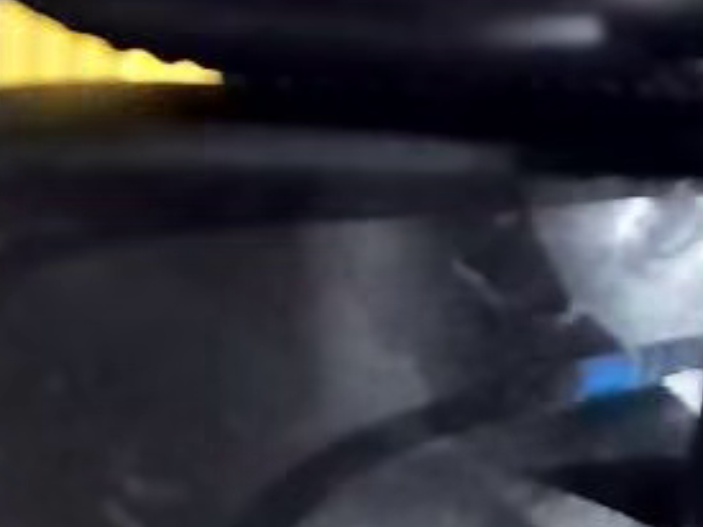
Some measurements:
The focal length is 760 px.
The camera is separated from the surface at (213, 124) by 7 centimetres.
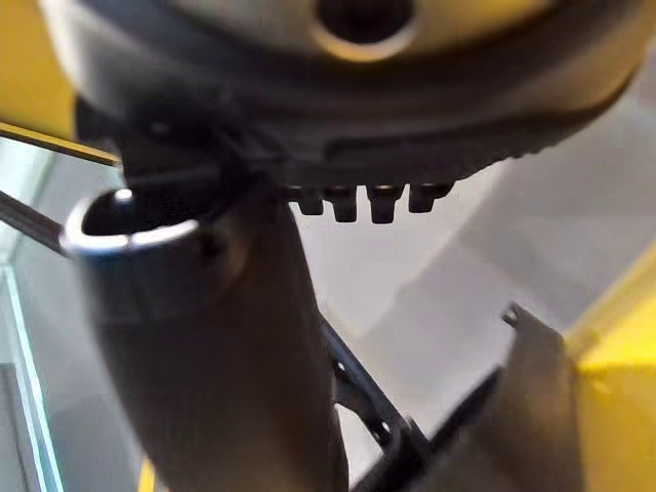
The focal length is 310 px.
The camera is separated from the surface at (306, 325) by 7 centimetres.
